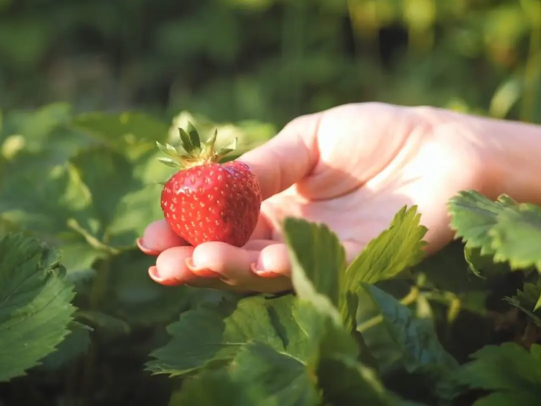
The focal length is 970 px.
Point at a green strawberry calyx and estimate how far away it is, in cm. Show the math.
Position in the image: (194, 150)
Edge pixels: (158, 158), (237, 145)
Size in the image = √((237 − 158)² + (158 − 145)²) = 80 px
True size ≈ 3.5 cm
Distance from the camera = focal length × true size ÷ size in the image = 970 × 3.5 ÷ 80 = 42.4 cm
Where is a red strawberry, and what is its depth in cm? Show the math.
Position in the image: (209, 192)
Edge pixels: (180, 128), (239, 245)
Size in the image = √((239 − 180)² + (245 − 128)²) = 131 px
True size ≈ 5.4 cm
Distance from the camera = focal length × true size ÷ size in the image = 970 × 5.4 ÷ 131 = 40.0 cm
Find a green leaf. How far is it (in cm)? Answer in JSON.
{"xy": [0, 311], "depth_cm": 37.6}
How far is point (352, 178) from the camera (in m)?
0.485
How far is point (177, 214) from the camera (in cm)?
41.0
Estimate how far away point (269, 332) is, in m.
0.377
